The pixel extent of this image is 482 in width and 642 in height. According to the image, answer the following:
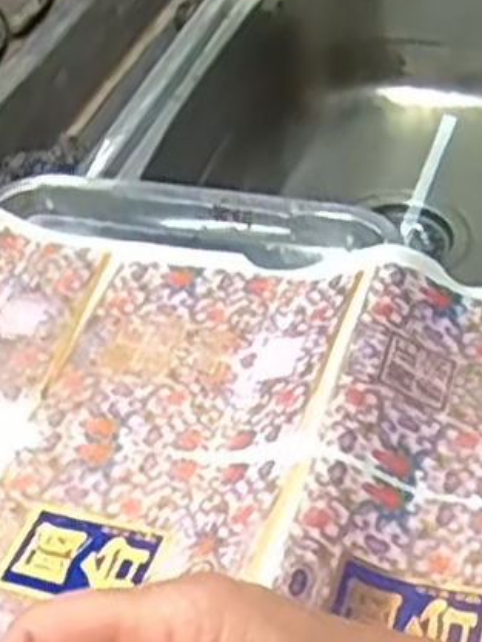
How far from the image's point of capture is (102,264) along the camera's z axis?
0.62m

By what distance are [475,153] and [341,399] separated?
51.4cm

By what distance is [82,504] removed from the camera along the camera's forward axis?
48.6 cm

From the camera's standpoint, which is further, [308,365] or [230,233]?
[230,233]

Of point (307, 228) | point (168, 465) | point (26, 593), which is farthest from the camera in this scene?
point (307, 228)

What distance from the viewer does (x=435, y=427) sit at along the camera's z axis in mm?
492

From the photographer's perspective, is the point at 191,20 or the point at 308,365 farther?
the point at 191,20

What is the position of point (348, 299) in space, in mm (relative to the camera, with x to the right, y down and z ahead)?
(56, -11, 547)

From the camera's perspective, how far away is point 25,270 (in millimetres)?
624

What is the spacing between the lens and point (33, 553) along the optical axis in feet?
1.53

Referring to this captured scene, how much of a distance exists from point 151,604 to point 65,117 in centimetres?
61.4

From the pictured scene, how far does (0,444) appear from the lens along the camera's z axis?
51.7 centimetres

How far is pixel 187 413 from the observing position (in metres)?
0.52

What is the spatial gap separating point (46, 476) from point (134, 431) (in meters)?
0.05

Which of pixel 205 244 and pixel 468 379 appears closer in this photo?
pixel 468 379

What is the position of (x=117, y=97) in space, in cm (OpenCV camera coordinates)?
(-9.2, -16.6, 81.6)

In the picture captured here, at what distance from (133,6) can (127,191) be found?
298 millimetres

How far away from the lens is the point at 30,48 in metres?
0.79

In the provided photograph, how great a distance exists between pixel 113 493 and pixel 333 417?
10.8cm

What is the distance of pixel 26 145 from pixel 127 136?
68 millimetres

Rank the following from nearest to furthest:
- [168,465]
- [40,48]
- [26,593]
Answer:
[26,593] → [168,465] → [40,48]

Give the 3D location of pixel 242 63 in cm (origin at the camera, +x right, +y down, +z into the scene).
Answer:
(0.2, -22.4, 95.0)

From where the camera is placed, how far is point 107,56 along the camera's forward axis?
2.876 ft
